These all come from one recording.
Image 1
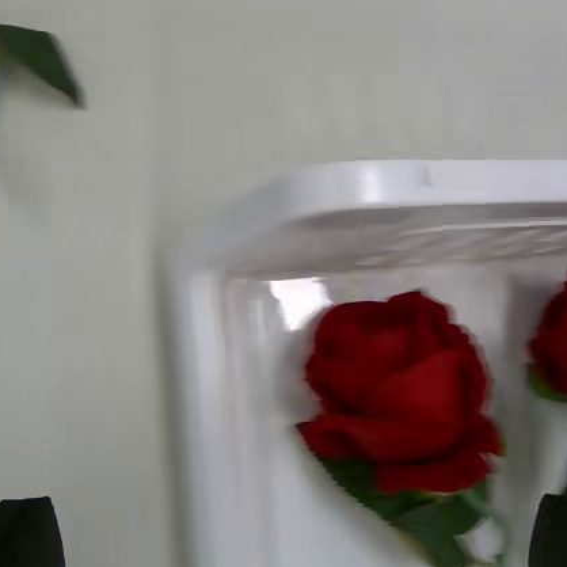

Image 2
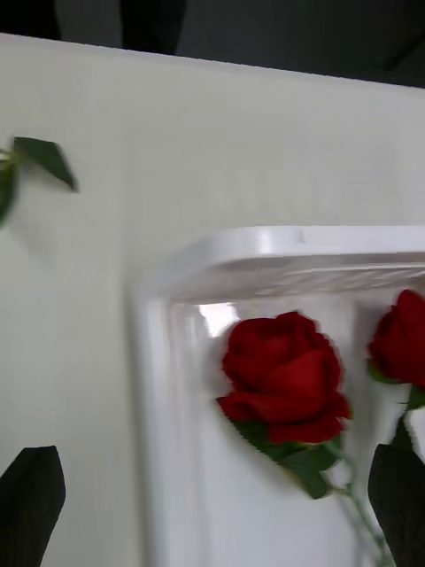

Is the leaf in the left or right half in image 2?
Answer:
Left.
